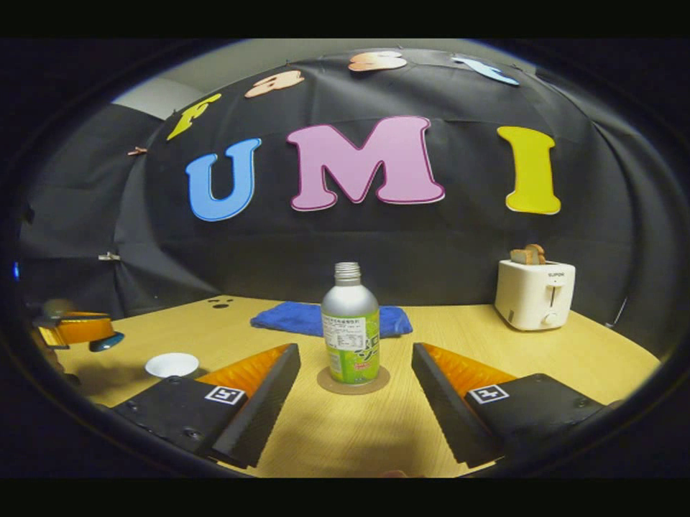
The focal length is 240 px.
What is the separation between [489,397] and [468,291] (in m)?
0.54

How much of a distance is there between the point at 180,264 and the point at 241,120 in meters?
0.63

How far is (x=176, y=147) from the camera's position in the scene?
0.65 m

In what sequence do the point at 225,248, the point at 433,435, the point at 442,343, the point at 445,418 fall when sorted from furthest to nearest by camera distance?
the point at 225,248, the point at 442,343, the point at 433,435, the point at 445,418

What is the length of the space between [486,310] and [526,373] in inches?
11.78

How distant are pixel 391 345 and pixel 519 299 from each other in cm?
27.3

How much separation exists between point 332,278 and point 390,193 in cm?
28.6

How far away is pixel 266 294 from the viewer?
69.3cm

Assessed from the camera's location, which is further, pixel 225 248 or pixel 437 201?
pixel 225 248

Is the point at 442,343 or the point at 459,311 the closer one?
the point at 442,343

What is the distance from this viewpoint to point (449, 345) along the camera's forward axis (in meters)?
0.36

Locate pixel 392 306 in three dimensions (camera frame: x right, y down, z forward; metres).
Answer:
(0.124, 0.139, 0.599)

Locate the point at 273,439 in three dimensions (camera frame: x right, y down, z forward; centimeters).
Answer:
(-7.5, 20.4, 16.2)

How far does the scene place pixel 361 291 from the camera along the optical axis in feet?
0.82

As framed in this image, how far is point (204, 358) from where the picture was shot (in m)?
0.34

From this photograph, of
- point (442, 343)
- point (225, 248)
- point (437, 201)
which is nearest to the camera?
point (442, 343)

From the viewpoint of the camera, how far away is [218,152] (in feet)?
2.00

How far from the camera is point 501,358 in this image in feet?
0.92

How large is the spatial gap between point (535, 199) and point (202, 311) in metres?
1.01

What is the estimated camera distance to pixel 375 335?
25.5 cm

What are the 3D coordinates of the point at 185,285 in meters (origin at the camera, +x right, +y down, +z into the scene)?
(-0.617, 0.100, 0.754)

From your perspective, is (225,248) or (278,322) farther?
(225,248)

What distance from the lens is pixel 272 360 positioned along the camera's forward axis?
0.12 metres
